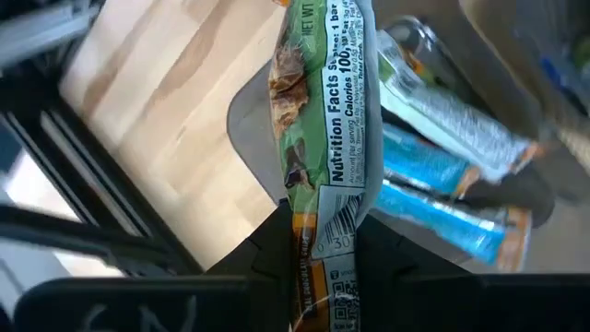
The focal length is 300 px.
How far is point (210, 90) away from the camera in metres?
0.272

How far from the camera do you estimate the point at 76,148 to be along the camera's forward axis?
317 mm

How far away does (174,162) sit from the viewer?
29.9cm

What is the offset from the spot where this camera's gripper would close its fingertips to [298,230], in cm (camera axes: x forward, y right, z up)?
(-2.7, -0.9, 0.0)

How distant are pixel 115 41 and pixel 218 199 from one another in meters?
0.188

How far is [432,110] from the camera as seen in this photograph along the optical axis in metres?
0.186

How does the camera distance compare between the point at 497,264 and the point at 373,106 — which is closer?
the point at 373,106

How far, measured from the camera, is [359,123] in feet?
0.277

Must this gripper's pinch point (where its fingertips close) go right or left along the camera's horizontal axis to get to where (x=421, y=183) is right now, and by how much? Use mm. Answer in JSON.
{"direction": "right", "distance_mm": 73}

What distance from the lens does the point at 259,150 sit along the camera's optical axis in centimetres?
26.7

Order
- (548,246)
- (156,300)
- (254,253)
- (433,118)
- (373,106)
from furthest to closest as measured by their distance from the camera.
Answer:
(548,246) > (433,118) > (373,106) > (254,253) > (156,300)

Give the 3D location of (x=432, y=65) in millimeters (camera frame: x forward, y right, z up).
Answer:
(209, 98, 69)

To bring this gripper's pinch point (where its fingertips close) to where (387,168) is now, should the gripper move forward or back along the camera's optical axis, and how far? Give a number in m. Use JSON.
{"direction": "forward", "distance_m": 0.083}

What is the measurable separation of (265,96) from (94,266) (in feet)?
0.978

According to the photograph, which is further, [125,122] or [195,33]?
[125,122]

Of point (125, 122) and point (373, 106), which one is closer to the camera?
point (373, 106)

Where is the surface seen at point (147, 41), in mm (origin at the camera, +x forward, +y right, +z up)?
(284, -138, 116)

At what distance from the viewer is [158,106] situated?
0.293m

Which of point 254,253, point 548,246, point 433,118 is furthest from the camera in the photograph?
point 548,246

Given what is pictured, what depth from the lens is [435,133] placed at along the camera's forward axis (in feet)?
0.611

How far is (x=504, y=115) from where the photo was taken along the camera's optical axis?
201 millimetres

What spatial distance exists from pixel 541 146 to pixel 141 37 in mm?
340

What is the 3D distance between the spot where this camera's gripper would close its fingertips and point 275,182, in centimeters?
16.0

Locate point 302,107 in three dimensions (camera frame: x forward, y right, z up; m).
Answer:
(0.087, 0.003, 0.016)

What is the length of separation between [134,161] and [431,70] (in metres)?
0.292

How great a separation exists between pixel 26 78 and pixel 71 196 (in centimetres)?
13.2

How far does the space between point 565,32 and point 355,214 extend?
20.3 cm
